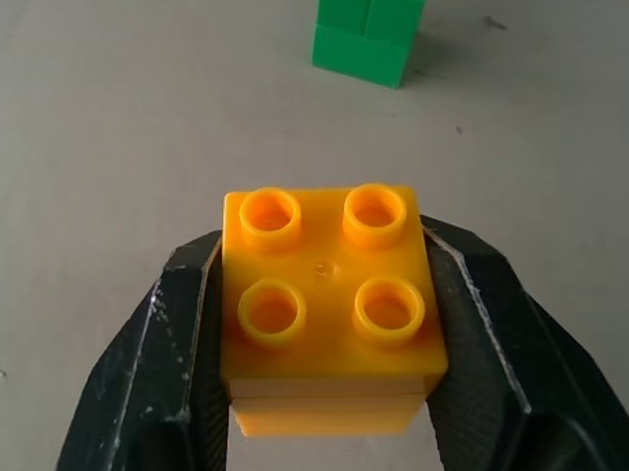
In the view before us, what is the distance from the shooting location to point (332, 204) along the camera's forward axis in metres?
0.091

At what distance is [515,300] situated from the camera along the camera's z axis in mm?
71

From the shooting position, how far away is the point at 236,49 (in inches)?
7.28

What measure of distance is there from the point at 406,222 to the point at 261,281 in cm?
2.6

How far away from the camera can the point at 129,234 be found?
15.1 cm

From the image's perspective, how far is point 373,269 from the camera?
8.5 cm

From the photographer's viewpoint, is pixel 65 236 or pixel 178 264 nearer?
pixel 178 264

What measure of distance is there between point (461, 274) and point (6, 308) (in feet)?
0.399

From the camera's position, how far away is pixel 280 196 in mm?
89

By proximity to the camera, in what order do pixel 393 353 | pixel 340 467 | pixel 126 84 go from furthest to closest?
1. pixel 126 84
2. pixel 340 467
3. pixel 393 353

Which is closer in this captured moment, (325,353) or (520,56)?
(325,353)

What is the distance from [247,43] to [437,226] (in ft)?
0.403

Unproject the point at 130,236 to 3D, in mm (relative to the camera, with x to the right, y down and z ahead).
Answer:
(-53, 0, 151)

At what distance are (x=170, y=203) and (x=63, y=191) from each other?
33mm

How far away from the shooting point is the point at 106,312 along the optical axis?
0.141 meters

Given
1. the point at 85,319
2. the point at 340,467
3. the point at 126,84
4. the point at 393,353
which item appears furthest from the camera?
the point at 126,84

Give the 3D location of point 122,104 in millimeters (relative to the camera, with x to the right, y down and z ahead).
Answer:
(-63, -43, 172)

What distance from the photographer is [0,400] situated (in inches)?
5.09

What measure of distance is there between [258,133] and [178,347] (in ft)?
0.379

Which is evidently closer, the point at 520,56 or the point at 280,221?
the point at 280,221

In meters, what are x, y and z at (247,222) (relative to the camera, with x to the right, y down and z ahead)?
(-0.011, -0.002, 0.085)

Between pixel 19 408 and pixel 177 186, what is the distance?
0.073 meters

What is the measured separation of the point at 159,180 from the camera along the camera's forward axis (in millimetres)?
160
